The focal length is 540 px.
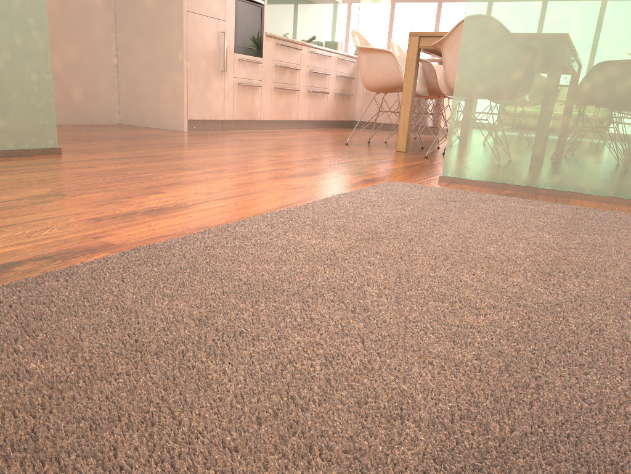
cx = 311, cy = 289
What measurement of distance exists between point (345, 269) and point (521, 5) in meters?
1.79

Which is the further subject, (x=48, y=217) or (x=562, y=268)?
(x=48, y=217)

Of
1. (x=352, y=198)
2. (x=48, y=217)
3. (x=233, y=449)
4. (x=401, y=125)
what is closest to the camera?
(x=233, y=449)

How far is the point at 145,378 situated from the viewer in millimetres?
579

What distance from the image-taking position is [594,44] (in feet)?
6.93

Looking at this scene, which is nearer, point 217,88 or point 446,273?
point 446,273

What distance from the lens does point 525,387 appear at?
0.63 m

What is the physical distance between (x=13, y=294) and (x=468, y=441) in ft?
2.15

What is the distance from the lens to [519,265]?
1.13 metres

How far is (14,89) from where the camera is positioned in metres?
2.28

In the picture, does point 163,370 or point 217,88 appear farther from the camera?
point 217,88

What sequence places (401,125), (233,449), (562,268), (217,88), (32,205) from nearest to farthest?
(233,449)
(562,268)
(32,205)
(401,125)
(217,88)

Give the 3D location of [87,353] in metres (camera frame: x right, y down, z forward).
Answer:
(-0.26, 0.07, 0.63)

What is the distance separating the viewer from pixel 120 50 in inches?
180

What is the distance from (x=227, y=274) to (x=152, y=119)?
162 inches

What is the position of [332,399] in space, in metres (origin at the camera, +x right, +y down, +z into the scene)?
(0.02, 0.11, 0.57)

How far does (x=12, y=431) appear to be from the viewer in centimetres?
48

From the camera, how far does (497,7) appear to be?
224 cm

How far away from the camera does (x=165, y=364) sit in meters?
0.62

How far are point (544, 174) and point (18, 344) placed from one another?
221 cm

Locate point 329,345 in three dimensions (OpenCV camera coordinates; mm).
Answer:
(23, 70, 691)

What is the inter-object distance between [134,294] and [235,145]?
2890 mm

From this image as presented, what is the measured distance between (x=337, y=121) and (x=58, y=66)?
12.1 ft
